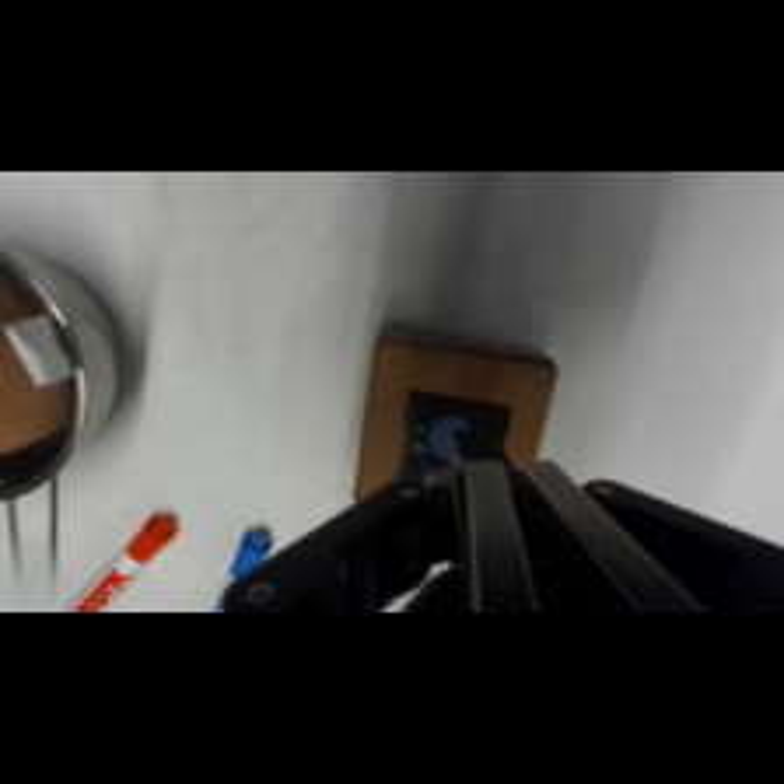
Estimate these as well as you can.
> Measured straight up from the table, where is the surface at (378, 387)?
38 mm
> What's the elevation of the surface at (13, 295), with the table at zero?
44 mm
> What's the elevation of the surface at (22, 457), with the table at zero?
37 mm
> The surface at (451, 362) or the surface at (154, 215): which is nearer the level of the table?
the surface at (154, 215)
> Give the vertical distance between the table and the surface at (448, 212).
0 mm
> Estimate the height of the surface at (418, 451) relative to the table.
38 mm
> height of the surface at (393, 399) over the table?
38 mm
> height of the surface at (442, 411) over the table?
38 mm
